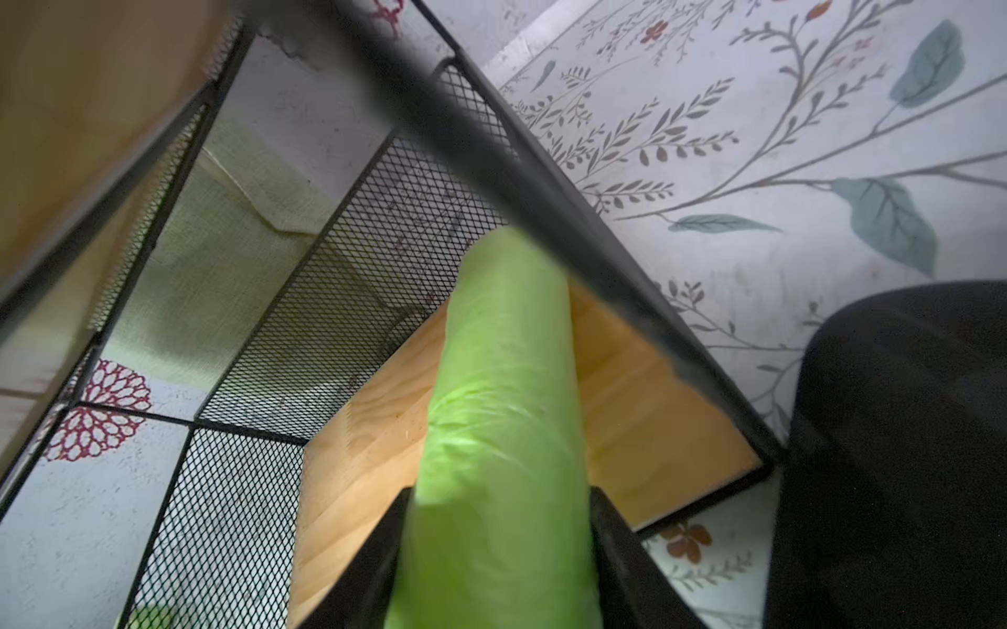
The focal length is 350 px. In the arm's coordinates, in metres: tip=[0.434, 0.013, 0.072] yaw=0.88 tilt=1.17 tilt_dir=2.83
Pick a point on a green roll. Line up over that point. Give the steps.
Green roll: pixel (494, 555)
Where the gripper would land: (501, 508)
Offset right in the picture ≈ 0.013 m
Offset up in the picture ≈ -0.010 m
Picture right, in the arm's axes = (cos(yaw), sin(yaw)) = (cos(0.88), sin(0.88)) = (0.637, 0.771)
Picture up, in the arm's axes = (-sin(yaw), cos(yaw)) = (-0.771, 0.637)
Move = offset right × picture right + offset up × picture up = 0.013 × (0.637, 0.771) + (-0.010) × (-0.771, 0.637) = (0.016, 0.004) m
Target = tip + move = (0.434, 0.013) + (0.016, 0.004) = (0.450, 0.017) m
Length of the move = √(0.016² + 0.004²) = 0.016 m
Lined up already (within 0.02 m)? 0.016 < 0.02, so yes
